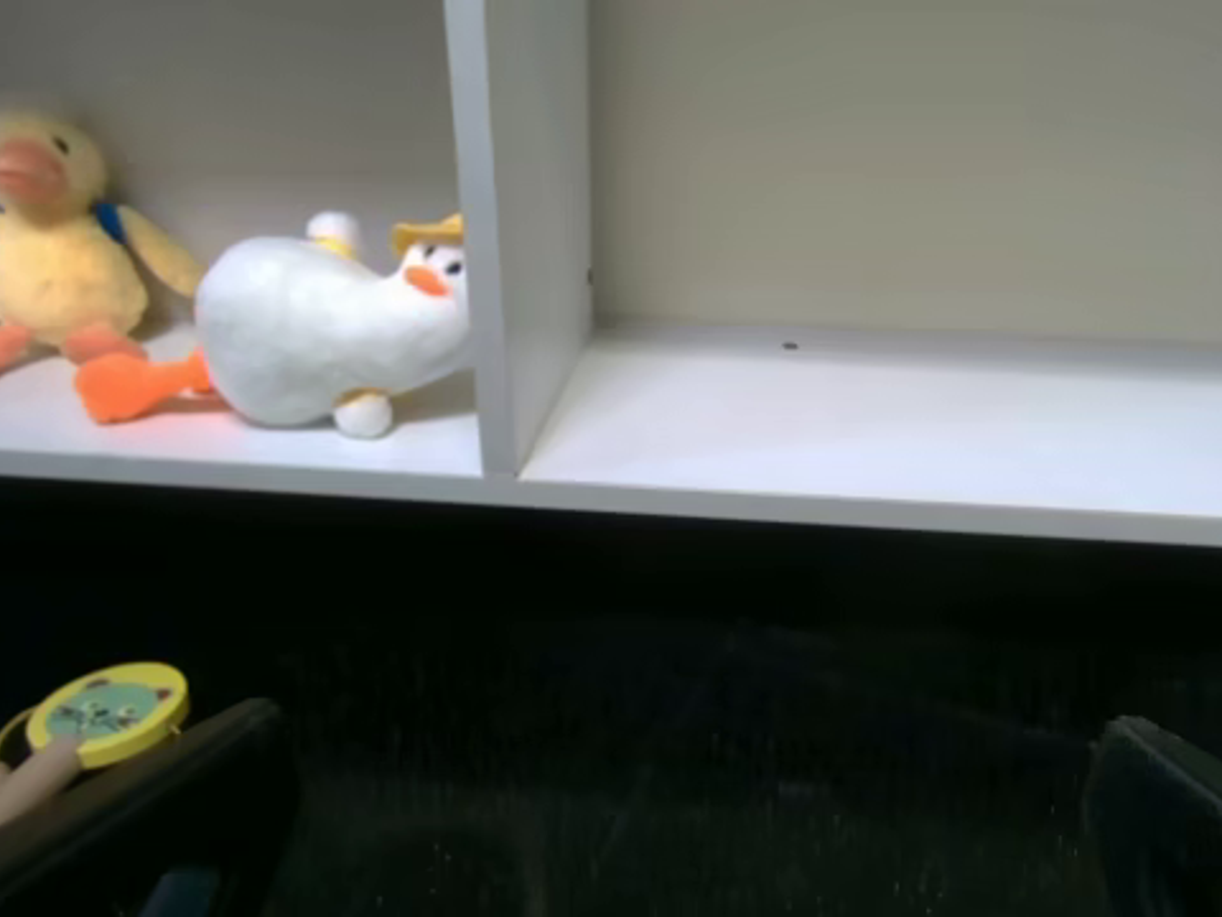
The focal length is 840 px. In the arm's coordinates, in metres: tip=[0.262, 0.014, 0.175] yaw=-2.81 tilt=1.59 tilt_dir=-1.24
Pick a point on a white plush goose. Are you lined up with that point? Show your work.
White plush goose: pixel (332, 332)
Spot straight below the gripper: below the picture
Error right in the picture: about -0.140 m
Error up in the picture: about 0.222 m
Picture right, in the arm's axes = (cos(yaw), sin(yaw)) = (cos(-2.81), sin(-2.81)) = (-0.946, -0.326)
Picture up, in the arm's axes = (-sin(yaw), cos(yaw)) = (0.326, -0.946)
Move = error right * picture right + error up * picture up = -0.140 * (-0.946, -0.326) + 0.222 * (0.326, -0.946) = (0.205, -0.164) m
Goal = tip + move = (0.262, 0.014) + (0.205, -0.164) = (0.467, -0.150) m
Distance to move = sqrt(0.205^2 + (-0.164)^2) = 0.263 m
Lined up (within 0.02 m)? 0.263 >= 0.02, so no
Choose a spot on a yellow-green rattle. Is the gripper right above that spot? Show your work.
Yellow-green rattle: pixel (72, 727)
Spot straight below the gripper: below the picture
Error right in the picture: about -0.222 m
Error up in the picture: about 0.138 m
Picture right, in the arm's axes = (cos(yaw), sin(yaw)) = (cos(-2.81), sin(-2.81)) = (-0.946, -0.326)
Picture up, in the arm's axes = (-sin(yaw), cos(yaw)) = (0.326, -0.946)
Move = error right * picture right + error up * picture up = -0.222 * (-0.946, -0.326) + 0.138 * (0.326, -0.946) = (0.255, -0.058) m
Goal = tip + move = (0.262, 0.014) + (0.255, -0.058) = (0.517, -0.044) m
Distance to move = sqrt(0.255^2 + (-0.058)^2) = 0.262 m
Lined up (within 0.02 m)? 0.262 >= 0.02, so no
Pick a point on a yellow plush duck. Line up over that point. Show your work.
Yellow plush duck: pixel (24, 243)
Spot straight below the gripper: below the picture
Error right in the picture: about -0.309 m
Error up in the picture: about 0.297 m
Picture right, in the arm's axes = (cos(yaw), sin(yaw)) = (cos(-2.81), sin(-2.81)) = (-0.946, -0.326)
Picture up, in the arm's axes = (-sin(yaw), cos(yaw)) = (0.326, -0.946)
Move = error right * picture right + error up * picture up = -0.309 * (-0.946, -0.326) + 0.297 * (0.326, -0.946) = (0.389, -0.180) m
Goal = tip + move = (0.262, 0.014) + (0.389, -0.180) = (0.651, -0.166) m
Distance to move = sqrt(0.389^2 + (-0.180)^2) = 0.429 m
Lined up to begin with (within 0.02 m)? 0.429 >= 0.02, so no
